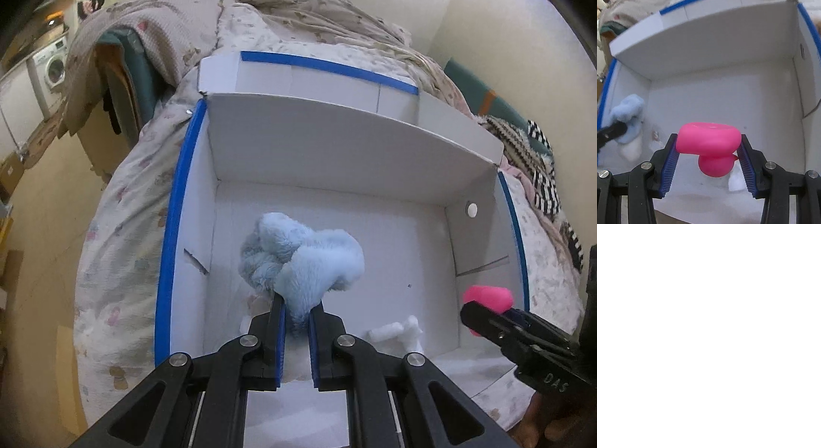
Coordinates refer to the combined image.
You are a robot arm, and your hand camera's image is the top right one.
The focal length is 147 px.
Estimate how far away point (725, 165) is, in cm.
9.9
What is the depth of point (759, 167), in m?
0.075
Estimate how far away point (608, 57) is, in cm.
60.5
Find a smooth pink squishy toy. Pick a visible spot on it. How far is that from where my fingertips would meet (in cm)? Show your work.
Where the fingertips would meet: pixel (710, 141), depth ≈ 12.9 cm
Smooth pink squishy toy: pixel (709, 138), depth ≈ 9.3 cm
Ahead = object depth - fingertip depth = 9.3 - 12.9 = -3.6 cm
Right of the fingertips ≈ -0.1 cm
Down from the fingertips ≈ -1.2 cm
Straight-line distance = √(ahead² + right² + down²) = √((-3.6)² + (-0.1)² + (-1.2)²) = 3.8 cm
